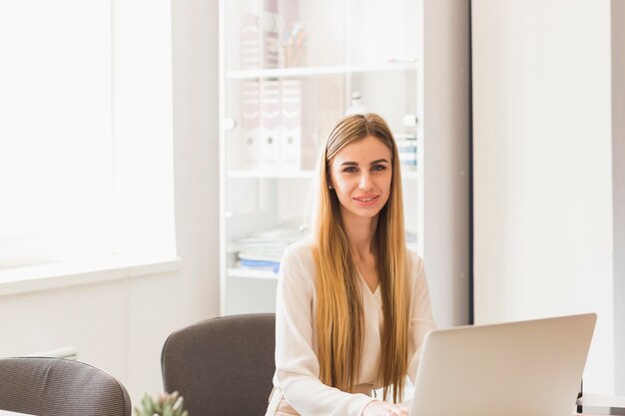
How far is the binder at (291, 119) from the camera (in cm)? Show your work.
Opposite edges: (291, 79), (290, 170)
Actual span ≈ 34.3 cm
Span in the image = √((291 - 290)² + (170 - 79)²) = 91 px
Focal length ≈ 840 px
Depth = focal length · actual span / span in the image = 840 · 34.3 / 91 = 316.6 cm
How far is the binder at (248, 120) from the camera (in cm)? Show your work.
Opposite edges: (250, 81), (250, 169)
Actual span ≈ 34.0 cm
Span in the image = 169 - 81 = 88 px
Depth = focal length · actual span / span in the image = 840 · 34.0 / 88 = 324.5 cm
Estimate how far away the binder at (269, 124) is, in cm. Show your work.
Opposite edges: (270, 80), (270, 169)
Actual span ≈ 34.1 cm
Span in the image = 169 - 80 = 89 px
Depth = focal length · actual span / span in the image = 840 · 34.1 / 89 = 321.8 cm
